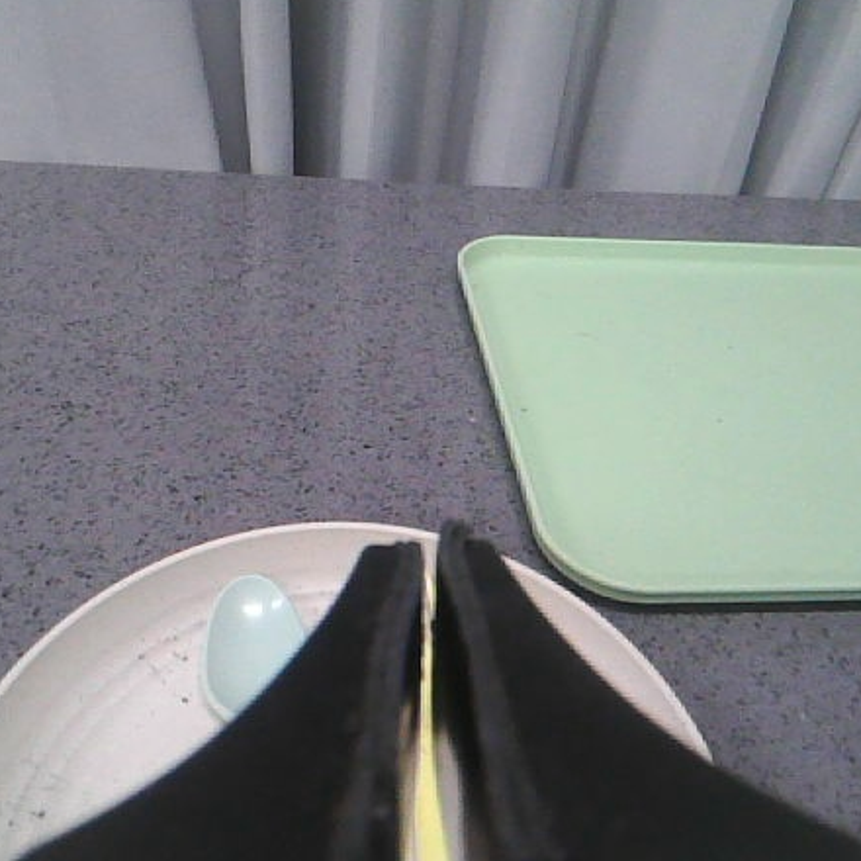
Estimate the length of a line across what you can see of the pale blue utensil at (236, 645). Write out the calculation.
True span ≈ 3.5 cm
Edge pixels: (201, 681), (286, 597)
Apparent span = √((286 − 201)² + (681 − 597)²) = 120 px
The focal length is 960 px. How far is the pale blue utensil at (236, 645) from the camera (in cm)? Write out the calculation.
Distance from the camera = focal length × true span / apparent span = 960 × 3.5 / 120 = 28.0 cm
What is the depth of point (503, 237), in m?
0.540
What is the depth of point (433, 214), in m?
0.592
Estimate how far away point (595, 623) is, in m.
0.295
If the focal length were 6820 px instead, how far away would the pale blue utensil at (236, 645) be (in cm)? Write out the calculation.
Distance from the camera = focal length × true span / apparent span = 6820 × 3.5 / 120 = 198.9 cm
